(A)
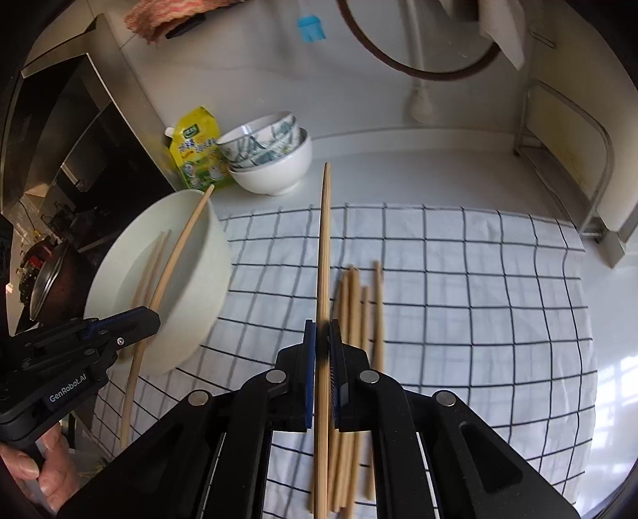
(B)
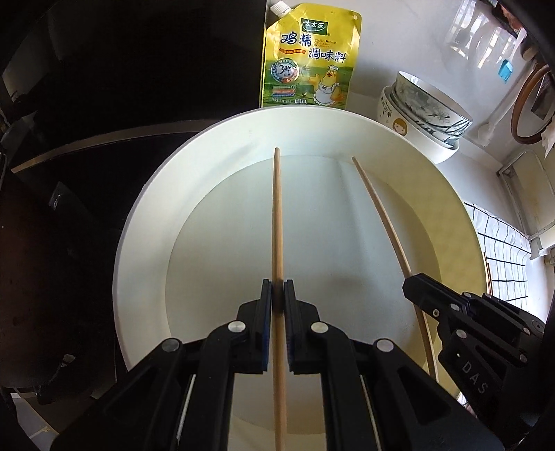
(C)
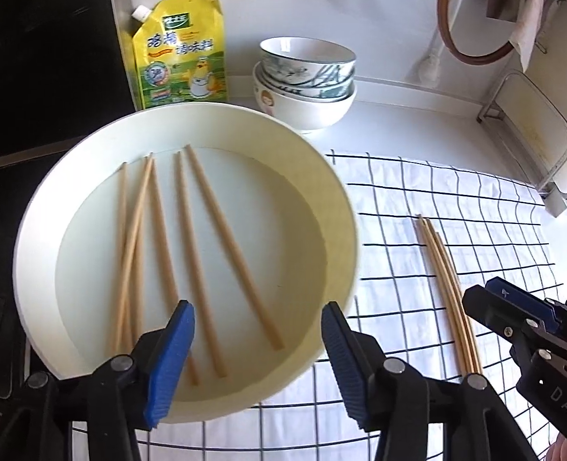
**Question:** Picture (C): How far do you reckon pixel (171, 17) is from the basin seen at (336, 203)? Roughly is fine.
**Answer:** ~324 mm

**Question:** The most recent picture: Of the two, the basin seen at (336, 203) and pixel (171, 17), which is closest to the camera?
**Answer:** the basin seen at (336, 203)

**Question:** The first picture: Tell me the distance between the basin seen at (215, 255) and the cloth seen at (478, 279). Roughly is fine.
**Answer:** ~286 mm

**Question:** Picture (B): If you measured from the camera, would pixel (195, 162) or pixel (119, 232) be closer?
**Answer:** pixel (195, 162)

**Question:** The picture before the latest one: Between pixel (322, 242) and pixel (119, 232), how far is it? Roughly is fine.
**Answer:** ~204 mm

